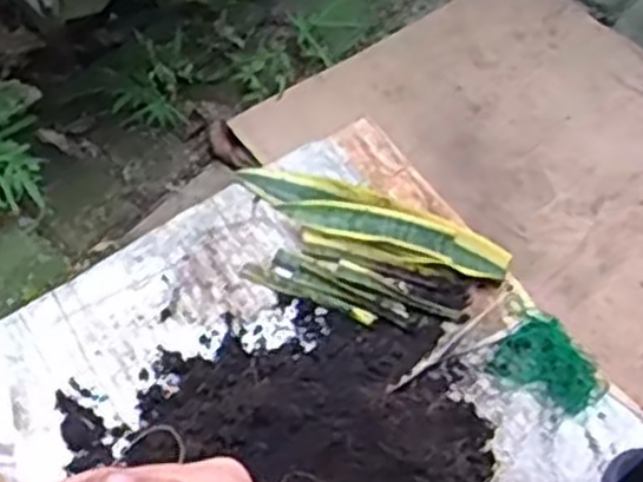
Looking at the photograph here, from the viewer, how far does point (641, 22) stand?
46.25 inches

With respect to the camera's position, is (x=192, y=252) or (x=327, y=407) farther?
(x=192, y=252)

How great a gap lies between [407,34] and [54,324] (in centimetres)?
56.3

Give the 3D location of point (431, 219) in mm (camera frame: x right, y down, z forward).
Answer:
(115, -24, 949)

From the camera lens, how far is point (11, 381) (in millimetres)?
857

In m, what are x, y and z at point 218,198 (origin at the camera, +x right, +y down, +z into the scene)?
(-0.112, -0.047, 0.982)

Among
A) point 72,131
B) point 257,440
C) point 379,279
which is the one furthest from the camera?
point 72,131

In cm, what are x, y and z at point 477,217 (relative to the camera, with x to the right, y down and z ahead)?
(17.2, -2.7, 99.9)

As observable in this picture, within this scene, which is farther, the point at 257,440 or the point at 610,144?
the point at 610,144

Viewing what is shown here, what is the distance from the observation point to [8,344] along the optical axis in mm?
881

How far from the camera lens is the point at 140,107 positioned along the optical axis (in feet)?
3.435

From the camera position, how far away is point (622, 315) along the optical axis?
94.3 centimetres

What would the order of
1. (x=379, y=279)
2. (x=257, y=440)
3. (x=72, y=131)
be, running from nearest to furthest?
1. (x=257, y=440)
2. (x=379, y=279)
3. (x=72, y=131)

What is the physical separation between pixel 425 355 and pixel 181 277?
26.2 cm

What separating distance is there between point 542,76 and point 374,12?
23.4cm

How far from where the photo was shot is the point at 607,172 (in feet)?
3.425

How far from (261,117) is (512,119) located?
30.2 centimetres

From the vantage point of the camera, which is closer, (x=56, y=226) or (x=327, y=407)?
(x=327, y=407)

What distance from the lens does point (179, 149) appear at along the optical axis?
1035mm

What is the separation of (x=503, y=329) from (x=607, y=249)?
166mm

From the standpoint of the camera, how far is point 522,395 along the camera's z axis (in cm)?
88.4

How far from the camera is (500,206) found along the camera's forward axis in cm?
100.5

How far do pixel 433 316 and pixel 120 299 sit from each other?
316 millimetres
